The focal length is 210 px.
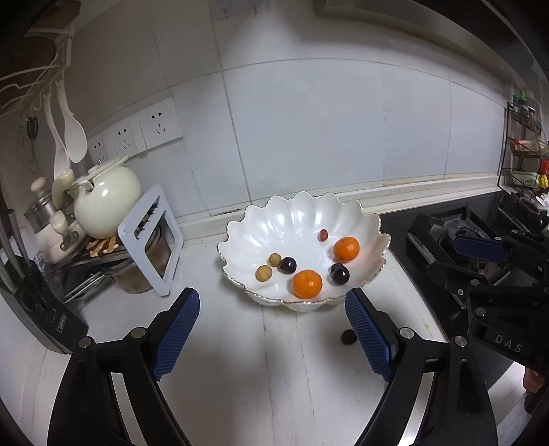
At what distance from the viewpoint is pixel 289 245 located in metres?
0.419

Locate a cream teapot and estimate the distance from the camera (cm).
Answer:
[106, 202], 28.0 cm

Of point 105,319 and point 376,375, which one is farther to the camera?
point 105,319

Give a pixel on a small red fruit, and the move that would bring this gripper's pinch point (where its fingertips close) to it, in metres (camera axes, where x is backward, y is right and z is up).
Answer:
(323,234), offset (-0.277, 0.101, 0.031)

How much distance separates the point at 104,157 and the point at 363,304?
1.815 feet

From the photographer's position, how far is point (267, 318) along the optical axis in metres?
0.302

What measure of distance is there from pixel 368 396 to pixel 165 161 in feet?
1.785

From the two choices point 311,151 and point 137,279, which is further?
point 311,151

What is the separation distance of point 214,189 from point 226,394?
0.399m

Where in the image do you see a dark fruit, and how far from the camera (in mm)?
(349, 337), 241 mm

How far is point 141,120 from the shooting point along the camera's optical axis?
331 mm

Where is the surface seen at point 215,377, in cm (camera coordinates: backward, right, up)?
(-23.1, -7.7, -19.7)

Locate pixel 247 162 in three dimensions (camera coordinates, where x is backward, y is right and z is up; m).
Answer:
(-0.427, -0.050, 0.148)

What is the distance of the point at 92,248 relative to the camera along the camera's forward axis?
0.300 metres

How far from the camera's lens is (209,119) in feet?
1.190

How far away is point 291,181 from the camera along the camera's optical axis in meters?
0.462

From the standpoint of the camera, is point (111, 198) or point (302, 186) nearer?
point (111, 198)

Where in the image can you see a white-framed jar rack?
(151,240)

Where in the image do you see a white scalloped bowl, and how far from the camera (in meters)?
(299, 202), 0.456 meters

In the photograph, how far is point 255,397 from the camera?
0.670 ft

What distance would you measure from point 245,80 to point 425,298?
499mm

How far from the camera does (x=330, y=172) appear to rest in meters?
0.457
